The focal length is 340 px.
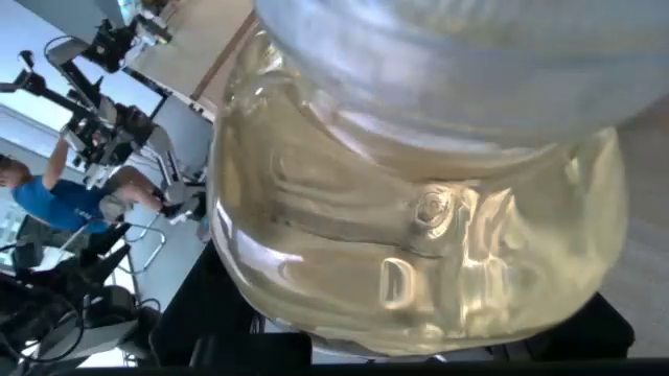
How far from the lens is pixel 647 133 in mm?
391

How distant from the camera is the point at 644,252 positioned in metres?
0.343

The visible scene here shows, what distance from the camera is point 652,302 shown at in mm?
322

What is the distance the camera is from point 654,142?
38.4 centimetres

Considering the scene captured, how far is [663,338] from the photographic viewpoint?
0.306 m
